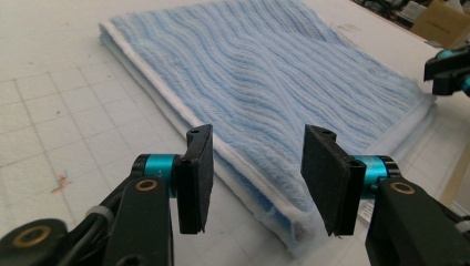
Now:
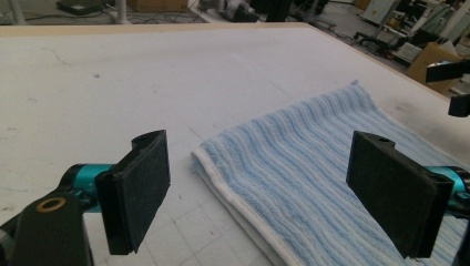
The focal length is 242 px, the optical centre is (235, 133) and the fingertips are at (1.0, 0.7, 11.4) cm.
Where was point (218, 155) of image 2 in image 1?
[122, 23]
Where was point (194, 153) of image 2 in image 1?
[101, 23]
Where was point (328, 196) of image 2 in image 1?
[217, 62]
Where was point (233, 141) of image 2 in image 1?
[138, 17]
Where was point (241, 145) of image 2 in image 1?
[146, 21]
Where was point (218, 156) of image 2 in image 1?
[122, 24]
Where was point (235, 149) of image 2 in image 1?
[139, 21]
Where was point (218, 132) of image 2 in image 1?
[126, 12]
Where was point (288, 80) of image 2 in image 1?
out of view
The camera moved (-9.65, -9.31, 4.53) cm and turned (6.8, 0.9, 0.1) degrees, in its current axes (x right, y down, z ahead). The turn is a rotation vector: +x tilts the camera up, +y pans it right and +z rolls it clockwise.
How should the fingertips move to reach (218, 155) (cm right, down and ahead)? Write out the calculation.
Match in image 1: (122, 23)
Lens distortion: small
Corrected for the turn = (122, 23) rotated by (-6.8, -0.9, -0.1) degrees = (122, 56)
Shift in y = 56 − 155 = -99 px
Pixels from centre = 56 − 133 = -77 px
Depth = (focal length × move down − pixels from centre × move ahead) ÷ shift = (242 × (-9.31) − (-77) × 4.53) ÷ (-99) = (-2253.02 − (-348.81)) ÷ (-99) = -1904.21 ÷ (-99) = 19.2 cm
Right of the camera = (x − centre x) × depth ÷ focal length = (218 − 235) × 19.2 ÷ 242 = -1.3 cm
Down from the camera = (y − centre y) × depth ÷ focal length = (155 − 133) × 19.2 ÷ 242 = 1.7 cm
From the fingertips = (right, down, depth) − fingertips = (-1.3, 1.7, 19.2) − (1.0, 0.7, 11.4) = (-2.3, 1.0, 7.8) cm
Is that point where the fingertips would close? no
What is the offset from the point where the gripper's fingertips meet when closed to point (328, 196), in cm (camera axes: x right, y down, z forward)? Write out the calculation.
Match in image 1: (217, 62)
Lens distortion: small
Corrected for the turn = (217, 62) rotated by (-6.8, -0.9, -0.1) degrees = (214, 92)
Shift in x = 214 − 328 = -114 px
Pixels from centre = 214 − 235 = -21 px
Depth = (focal length × move right − pixels from centre × move ahead) ÷ shift = (242 × (-9.65) − (-21) × 4.53) ÷ (-114) = (-2335.3 − (-95.13)) ÷ (-114) = -2240.17 ÷ (-114) = 19.7 cm
Right of the camera = (x − centre x) × depth ÷ focal length = (328 − 235) × 19.7 ÷ 242 = 7.6 cm
Down from the camera = (y − centre y) × depth ÷ focal length = (196 − 133) × 19.7 ÷ 242 = 5.1 cm
From the fingertips = (right, down, depth) − fingertips = (7.6, 5.1, 19.7) − (1.0, 0.7, 11.4) = (6.6, 4.4, 8.3) cm
Is that point where the fingertips would close? no
